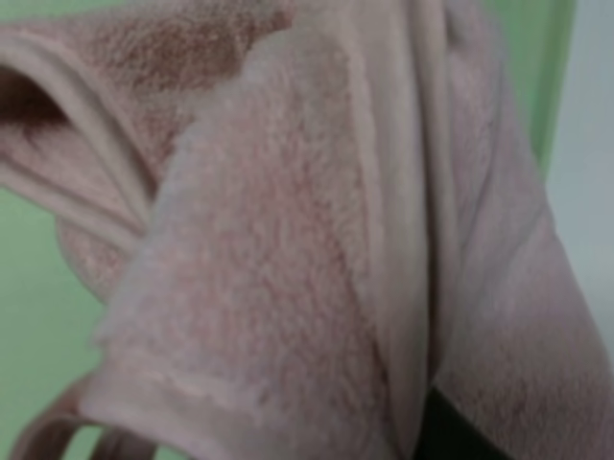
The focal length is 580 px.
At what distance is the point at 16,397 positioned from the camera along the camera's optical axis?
0.705 feet

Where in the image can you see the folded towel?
[287, 249]

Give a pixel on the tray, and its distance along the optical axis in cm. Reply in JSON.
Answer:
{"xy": [39, 317], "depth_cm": 21.7}

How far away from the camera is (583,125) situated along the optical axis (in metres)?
0.245

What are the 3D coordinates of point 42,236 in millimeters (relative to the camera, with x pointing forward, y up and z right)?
(219, -1, -100)

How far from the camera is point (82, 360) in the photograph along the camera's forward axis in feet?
0.713

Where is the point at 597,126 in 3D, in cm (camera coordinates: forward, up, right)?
(24.5, 4.5, 11.9)

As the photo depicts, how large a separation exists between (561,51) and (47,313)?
23.0cm

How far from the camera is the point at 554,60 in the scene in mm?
245

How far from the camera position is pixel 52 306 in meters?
0.218

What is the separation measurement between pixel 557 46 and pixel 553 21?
0.011 m

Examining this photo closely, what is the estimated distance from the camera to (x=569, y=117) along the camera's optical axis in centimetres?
24.5

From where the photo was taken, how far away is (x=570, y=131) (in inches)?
9.61

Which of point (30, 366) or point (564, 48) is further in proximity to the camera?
point (564, 48)

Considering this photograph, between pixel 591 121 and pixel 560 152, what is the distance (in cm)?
1.9

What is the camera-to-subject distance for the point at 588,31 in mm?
248

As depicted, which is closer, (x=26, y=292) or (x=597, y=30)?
(x=26, y=292)
